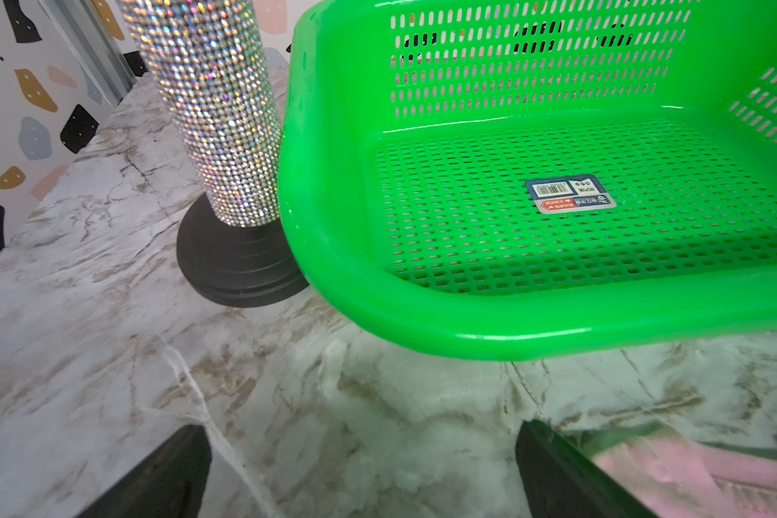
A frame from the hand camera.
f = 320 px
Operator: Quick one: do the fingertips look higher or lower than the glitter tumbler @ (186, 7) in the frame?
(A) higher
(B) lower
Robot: (B)
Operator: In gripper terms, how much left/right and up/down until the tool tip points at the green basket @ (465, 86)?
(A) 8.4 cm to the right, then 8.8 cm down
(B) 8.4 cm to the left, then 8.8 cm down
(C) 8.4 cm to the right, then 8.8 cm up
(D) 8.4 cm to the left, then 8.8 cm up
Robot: (C)
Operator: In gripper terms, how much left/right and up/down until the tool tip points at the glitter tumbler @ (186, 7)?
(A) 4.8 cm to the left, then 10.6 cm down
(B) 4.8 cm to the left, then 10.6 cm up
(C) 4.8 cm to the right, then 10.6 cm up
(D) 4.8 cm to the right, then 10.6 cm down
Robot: (B)
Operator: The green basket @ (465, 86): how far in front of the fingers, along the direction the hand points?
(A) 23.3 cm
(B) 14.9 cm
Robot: (A)
